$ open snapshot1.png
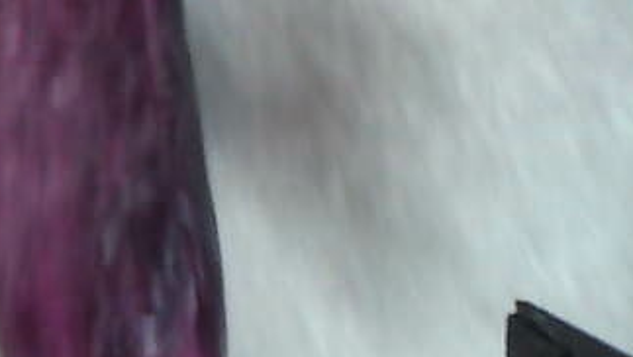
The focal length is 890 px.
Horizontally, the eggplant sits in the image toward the left.
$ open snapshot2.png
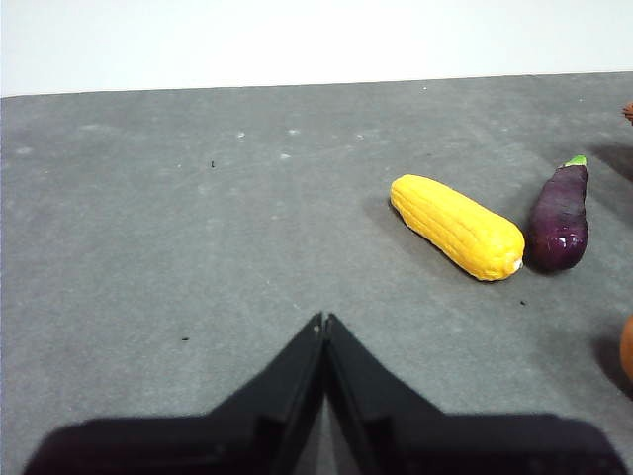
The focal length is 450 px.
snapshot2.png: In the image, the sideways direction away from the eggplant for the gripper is left.
